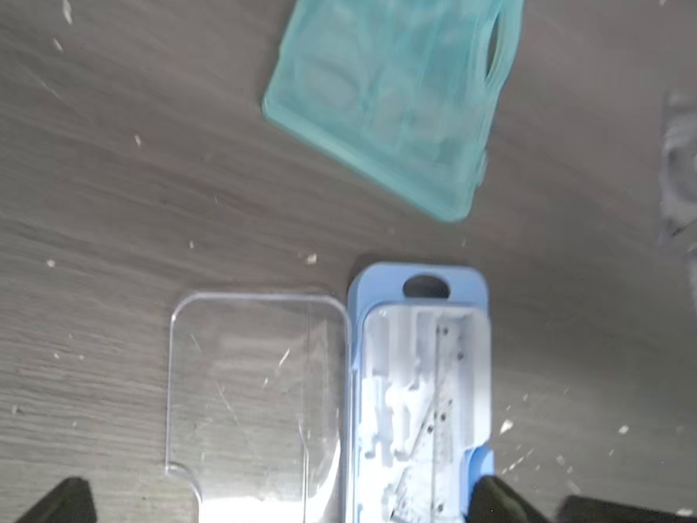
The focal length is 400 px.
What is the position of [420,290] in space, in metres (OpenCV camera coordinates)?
(0.045, 0.018, 0.276)

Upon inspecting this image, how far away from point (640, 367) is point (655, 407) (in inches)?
1.58

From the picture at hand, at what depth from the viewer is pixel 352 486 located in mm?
234

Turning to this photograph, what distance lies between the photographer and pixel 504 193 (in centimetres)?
34.3

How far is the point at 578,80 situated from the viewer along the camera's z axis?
40.2cm

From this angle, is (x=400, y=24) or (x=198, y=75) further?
(x=400, y=24)

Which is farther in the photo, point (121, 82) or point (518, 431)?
point (518, 431)

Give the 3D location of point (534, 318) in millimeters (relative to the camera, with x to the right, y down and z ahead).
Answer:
(141, 43, 348)

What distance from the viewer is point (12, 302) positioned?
16.0cm

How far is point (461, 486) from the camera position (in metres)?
0.270

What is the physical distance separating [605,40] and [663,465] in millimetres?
367

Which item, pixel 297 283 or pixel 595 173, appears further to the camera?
pixel 595 173

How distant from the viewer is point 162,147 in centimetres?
20.5

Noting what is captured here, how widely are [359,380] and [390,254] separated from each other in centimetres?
8.4

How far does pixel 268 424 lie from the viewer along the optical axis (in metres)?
0.224

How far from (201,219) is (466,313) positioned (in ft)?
0.598

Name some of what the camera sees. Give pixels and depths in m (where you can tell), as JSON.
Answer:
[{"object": "transparent ruler", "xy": [441, 427]}, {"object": "clear set square", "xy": [413, 494]}, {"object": "light-blue plastic ruler-set tray", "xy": [370, 285], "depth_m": 0.253}, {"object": "clear plastic lid", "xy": [253, 402]}]

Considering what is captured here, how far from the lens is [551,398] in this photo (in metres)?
0.350
